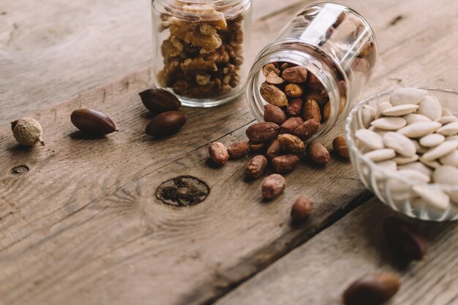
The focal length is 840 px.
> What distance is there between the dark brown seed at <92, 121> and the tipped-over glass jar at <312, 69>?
The direct distance between the dark brown seed at <92, 121> and the tipped-over glass jar at <312, 69> works out to 0.119 metres.
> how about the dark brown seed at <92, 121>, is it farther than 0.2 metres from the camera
yes
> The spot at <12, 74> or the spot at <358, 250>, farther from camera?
Of the two, the spot at <12, 74> and the spot at <358, 250>, the farther is the spot at <12, 74>.
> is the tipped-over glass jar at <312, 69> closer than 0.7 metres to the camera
yes
